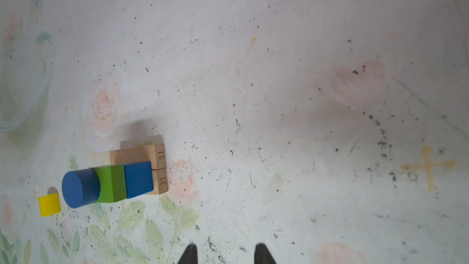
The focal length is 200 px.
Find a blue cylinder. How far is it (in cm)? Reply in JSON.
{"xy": [78, 188], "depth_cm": 16.5}
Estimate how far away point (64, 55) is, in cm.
29.7
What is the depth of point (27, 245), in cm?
38.4
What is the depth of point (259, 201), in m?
0.17
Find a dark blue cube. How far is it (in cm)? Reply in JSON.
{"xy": [138, 178], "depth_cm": 19.4}
